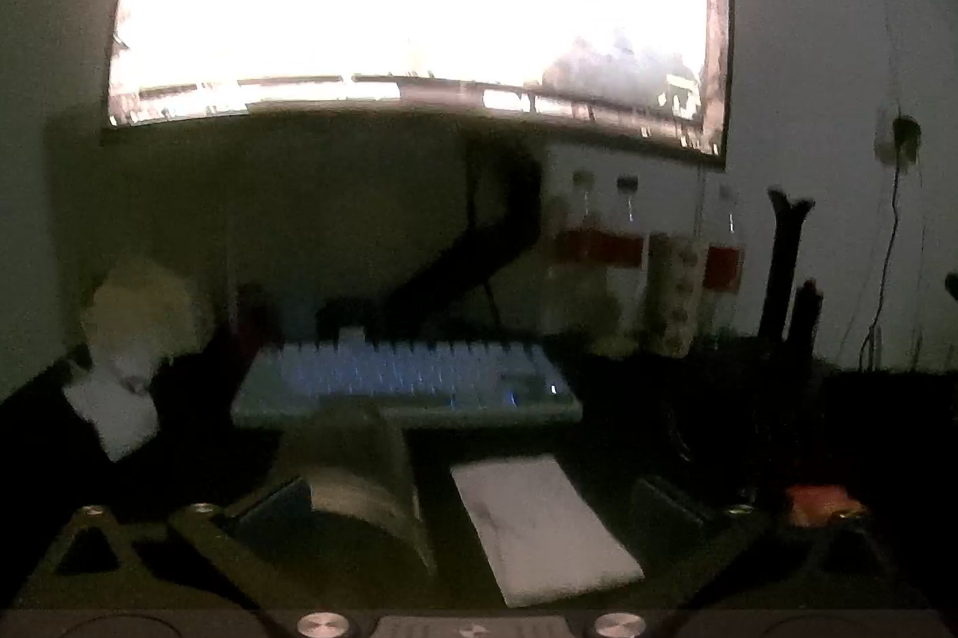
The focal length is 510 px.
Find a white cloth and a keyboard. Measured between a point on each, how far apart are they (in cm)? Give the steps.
White cloth: at (546, 545), depth: about 28.5 cm
Keyboard: at (445, 382), depth: about 46.0 cm
Gap in the image plane: about 11.2 cm
Depth gap = 46.0 - 28.5 = 17.5 cm
Straight-line distance = sqrt(gap in the image plane^2 + depth gap^2) = sqrt(11.2^2 + 17.5^2) = 20.8 cm
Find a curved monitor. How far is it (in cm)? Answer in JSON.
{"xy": [539, 7], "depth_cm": 35.6}
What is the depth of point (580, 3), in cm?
36.0
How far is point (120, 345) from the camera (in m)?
0.45
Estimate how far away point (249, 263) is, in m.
0.62
